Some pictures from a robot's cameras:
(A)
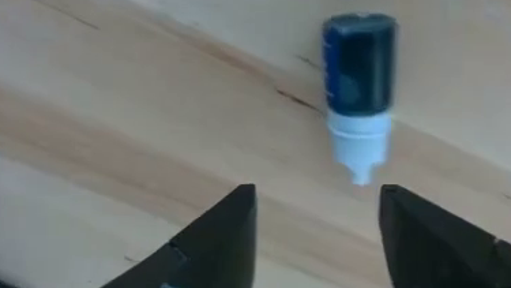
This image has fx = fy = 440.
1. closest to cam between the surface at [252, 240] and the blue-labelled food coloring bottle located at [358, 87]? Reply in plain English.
The surface at [252, 240] is the nearer one.
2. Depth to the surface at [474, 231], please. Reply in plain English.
Depth: 7.9cm.
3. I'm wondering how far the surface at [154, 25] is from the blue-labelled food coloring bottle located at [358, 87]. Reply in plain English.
Straight line: 6.2cm.
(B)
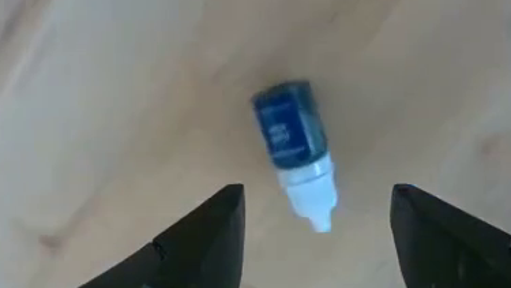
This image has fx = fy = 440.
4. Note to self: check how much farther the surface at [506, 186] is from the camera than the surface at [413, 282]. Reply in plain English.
Roughly 4.5cm.
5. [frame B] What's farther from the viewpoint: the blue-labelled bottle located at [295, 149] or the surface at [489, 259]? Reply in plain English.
The blue-labelled bottle located at [295, 149].
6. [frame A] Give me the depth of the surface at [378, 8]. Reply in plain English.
Maybe 11.6cm.
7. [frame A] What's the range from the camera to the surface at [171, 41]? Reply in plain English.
Approximately 13.1cm.
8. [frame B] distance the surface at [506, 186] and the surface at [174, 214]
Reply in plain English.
My estimate is 11.3cm.
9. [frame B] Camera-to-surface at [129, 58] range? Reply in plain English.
That's 14.6cm.
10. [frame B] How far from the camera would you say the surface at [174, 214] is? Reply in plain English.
That's 15.8cm.
